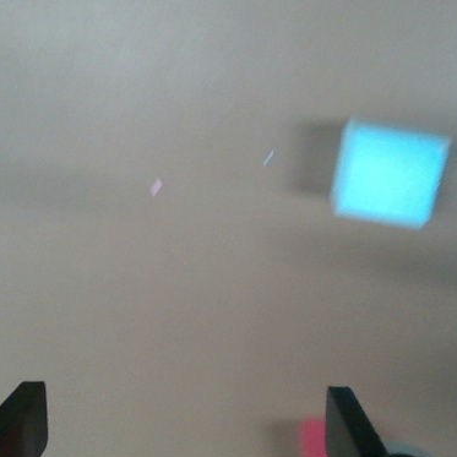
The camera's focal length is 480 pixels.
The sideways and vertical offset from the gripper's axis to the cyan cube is 5.1 inches right and 3.5 inches up.
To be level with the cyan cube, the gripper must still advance 6.7 inches.
